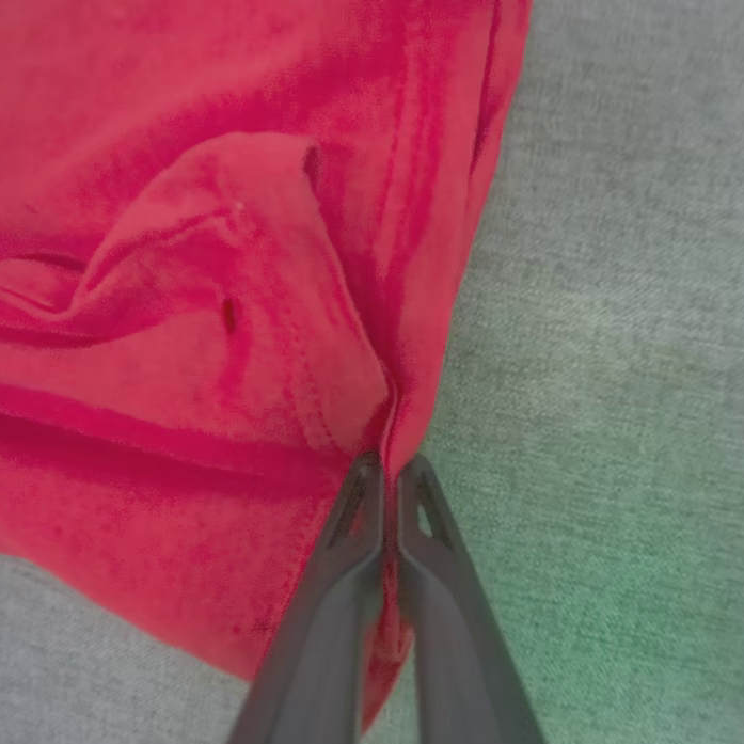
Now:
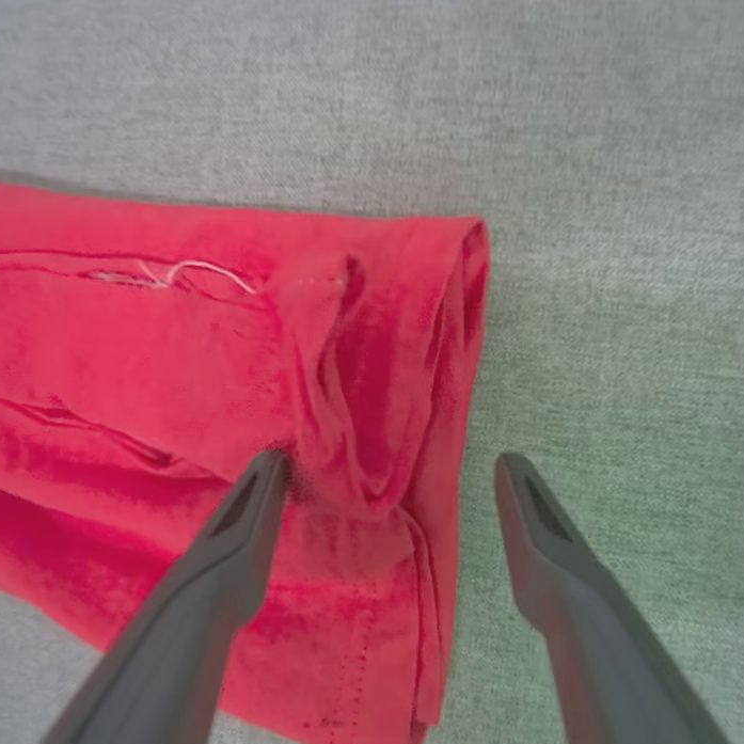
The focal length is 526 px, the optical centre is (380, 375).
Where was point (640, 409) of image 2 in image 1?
[683, 490]
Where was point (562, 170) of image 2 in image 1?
[614, 197]
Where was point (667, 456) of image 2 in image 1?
[708, 548]
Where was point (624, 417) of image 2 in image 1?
[663, 499]
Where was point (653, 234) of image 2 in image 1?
[714, 285]
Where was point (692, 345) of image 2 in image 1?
out of view
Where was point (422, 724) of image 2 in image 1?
moved
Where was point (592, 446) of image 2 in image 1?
[623, 529]
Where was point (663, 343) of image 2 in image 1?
[715, 414]
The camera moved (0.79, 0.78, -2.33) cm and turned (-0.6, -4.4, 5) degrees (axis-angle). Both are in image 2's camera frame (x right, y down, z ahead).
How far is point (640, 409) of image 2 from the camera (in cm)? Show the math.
In image 1: (683, 490)
Lens distortion: small
Without the rotation = (683, 490) rotated by (0.6, 4.4, -5) degrees = (748, 460)
Disparity in x = 748 - 640 = 108 px
Pixels from centre = 748 - 380 = 368 px
Depth = (focal length * move right - pixels from centre * move ahead) / disparity = (526 * 0.79 - 368 * (-2.33)) / 108 = (415.54 - (-857.44)) / 108 = 1272.98 / 108 = 11.8 cm
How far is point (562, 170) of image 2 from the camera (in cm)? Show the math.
In image 1: (614, 197)
Lens distortion: small
Without the rotation = (614, 197) rotated by (0.6, 4.4, -5) degrees = (648, 162)
Disparity in x = 648 - 562 = 86 px
Pixels from centre = 648 - 380 = 268 px
Depth = (focal length * move right - pixels from centre * move ahead) / disparity = (526 * 0.79 - 268 * (-2.33)) / 86 = (415.54 - (-624.44)) / 86 = 1039.98 / 86 = 12.1 cm
